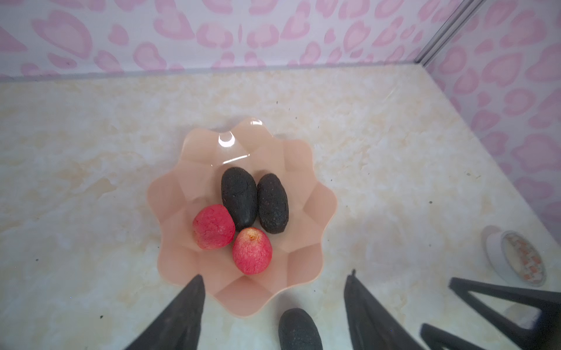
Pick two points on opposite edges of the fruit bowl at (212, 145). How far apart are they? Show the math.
Real span ≈ 23.4 cm
Edges: (162, 175), (323, 255)
Apparent span = √((323 − 162)² + (255 − 175)²) = 180 px
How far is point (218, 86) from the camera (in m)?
0.423
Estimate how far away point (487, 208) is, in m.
0.423
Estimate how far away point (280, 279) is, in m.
0.251
